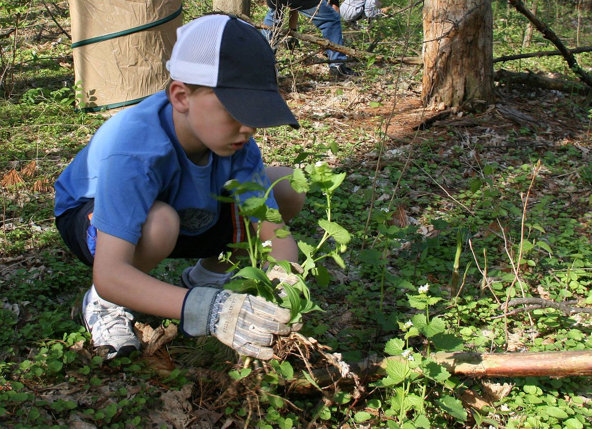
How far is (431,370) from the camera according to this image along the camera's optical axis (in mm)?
1815

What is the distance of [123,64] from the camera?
440 cm

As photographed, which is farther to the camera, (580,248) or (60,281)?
(580,248)

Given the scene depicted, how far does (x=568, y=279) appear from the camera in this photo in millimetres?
2799

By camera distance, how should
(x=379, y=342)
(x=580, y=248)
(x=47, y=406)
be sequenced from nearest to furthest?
1. (x=47, y=406)
2. (x=379, y=342)
3. (x=580, y=248)

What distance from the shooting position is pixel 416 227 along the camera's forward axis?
3.17m

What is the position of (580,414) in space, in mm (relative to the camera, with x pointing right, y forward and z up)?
(1040, 1999, -733)

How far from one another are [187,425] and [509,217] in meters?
2.40

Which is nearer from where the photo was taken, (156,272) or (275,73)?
(275,73)

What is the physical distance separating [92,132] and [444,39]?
9.96 feet

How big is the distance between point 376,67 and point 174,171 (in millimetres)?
4825

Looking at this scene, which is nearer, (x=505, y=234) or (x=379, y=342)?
(x=379, y=342)

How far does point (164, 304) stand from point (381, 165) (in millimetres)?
2641

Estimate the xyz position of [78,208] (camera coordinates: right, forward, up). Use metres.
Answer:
(-0.87, 2.18, 0.02)

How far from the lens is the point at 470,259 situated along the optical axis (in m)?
3.02

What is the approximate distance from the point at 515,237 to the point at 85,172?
2410mm

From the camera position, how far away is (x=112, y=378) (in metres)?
2.01

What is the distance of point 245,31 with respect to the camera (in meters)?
1.80

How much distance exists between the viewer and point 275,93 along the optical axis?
185 cm

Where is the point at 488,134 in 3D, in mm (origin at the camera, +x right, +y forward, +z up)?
(1637, 4656, 679)

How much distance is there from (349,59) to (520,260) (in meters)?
3.71

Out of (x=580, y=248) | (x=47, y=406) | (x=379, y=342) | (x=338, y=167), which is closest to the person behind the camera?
(x=47, y=406)

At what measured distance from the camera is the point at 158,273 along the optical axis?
8.69 ft
